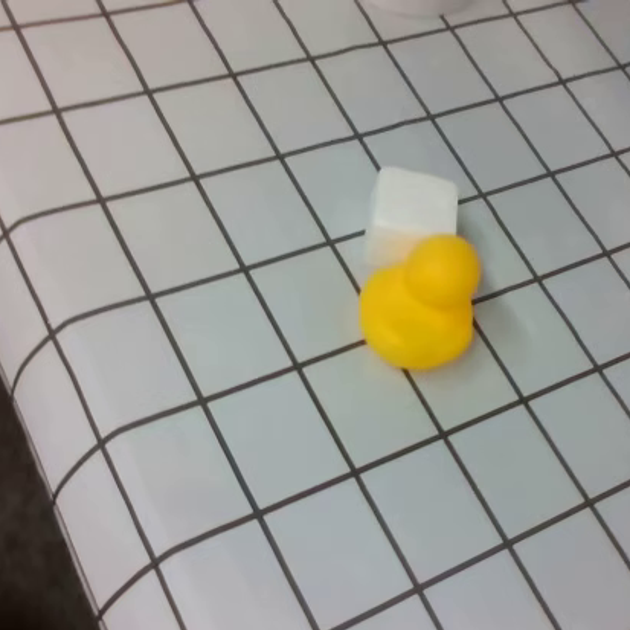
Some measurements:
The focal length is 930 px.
Q1. With sorted(objs, key=lambda o: -o.x), would the yellow duck appear before or after a detection at the image's centre column?
A1. before

Q2. If this image were projected onto a see-through screen, is the yellow duck on the left or right for viewers behind the screen?
A2. left

